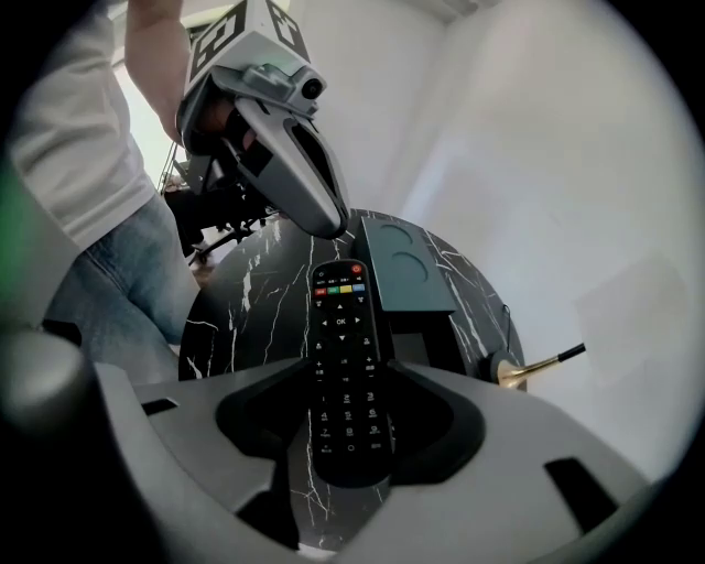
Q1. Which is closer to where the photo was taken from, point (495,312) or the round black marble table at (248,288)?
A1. the round black marble table at (248,288)

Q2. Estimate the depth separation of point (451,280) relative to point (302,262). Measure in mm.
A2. 96 mm

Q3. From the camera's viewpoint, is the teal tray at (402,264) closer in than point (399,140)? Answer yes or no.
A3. yes

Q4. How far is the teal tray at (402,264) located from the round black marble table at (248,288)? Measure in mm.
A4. 285 mm

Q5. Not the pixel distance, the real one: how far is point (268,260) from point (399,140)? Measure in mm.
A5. 1437 mm

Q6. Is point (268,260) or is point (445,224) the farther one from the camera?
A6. point (445,224)

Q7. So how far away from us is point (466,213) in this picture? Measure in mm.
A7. 602 mm

